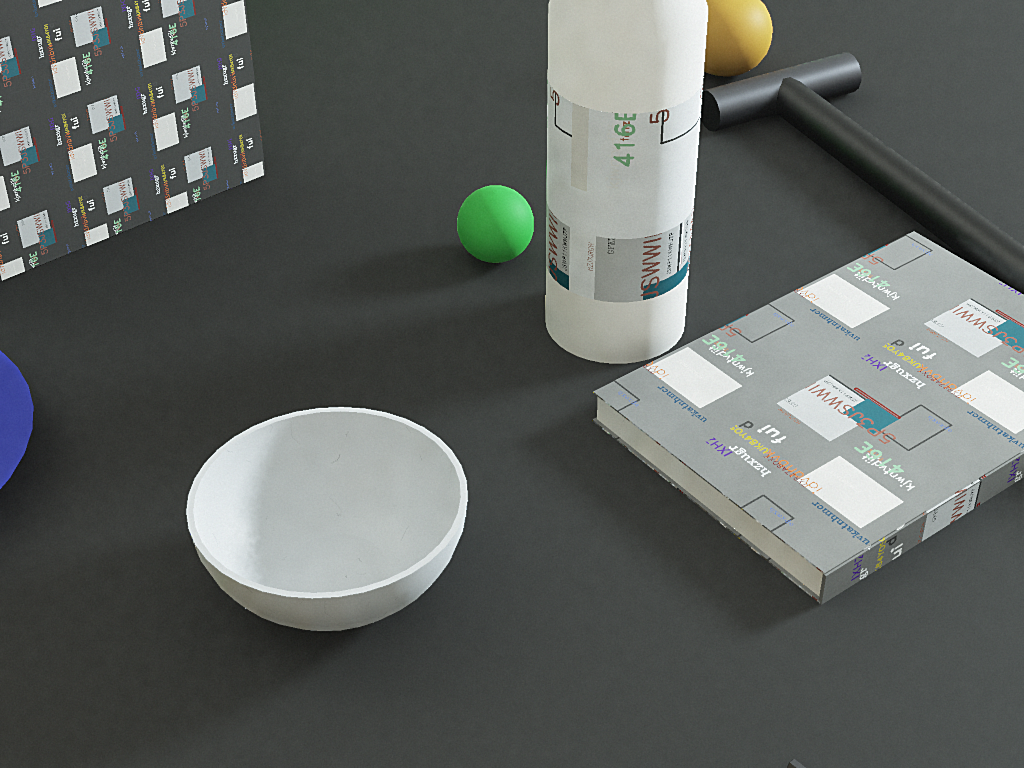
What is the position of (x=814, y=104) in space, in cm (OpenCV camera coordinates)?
(19.0, -17.6, 103.6)

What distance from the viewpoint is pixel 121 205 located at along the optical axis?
0.962m

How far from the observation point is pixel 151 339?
0.891 metres

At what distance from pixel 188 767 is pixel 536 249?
39.8 cm

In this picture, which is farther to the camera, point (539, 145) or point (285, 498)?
point (539, 145)

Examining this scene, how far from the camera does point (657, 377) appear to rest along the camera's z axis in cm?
83.2

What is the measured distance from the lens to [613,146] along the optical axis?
790 mm

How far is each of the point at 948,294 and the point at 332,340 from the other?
33.2 cm

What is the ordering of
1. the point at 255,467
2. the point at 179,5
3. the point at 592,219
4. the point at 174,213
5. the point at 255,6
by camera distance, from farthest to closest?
the point at 255,6 → the point at 174,213 → the point at 179,5 → the point at 592,219 → the point at 255,467

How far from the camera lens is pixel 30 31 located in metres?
0.869

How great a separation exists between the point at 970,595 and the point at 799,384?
14.3 cm

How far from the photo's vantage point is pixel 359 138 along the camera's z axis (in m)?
1.056

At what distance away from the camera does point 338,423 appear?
0.769 m

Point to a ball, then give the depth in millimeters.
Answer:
[495,224], 915 millimeters

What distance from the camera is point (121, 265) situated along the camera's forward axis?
0.946 metres

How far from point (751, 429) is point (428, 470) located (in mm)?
161

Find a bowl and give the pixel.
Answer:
(328, 516)

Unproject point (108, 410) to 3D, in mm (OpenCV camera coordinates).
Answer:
(-207, 14, 844)

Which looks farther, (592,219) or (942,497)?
(592,219)
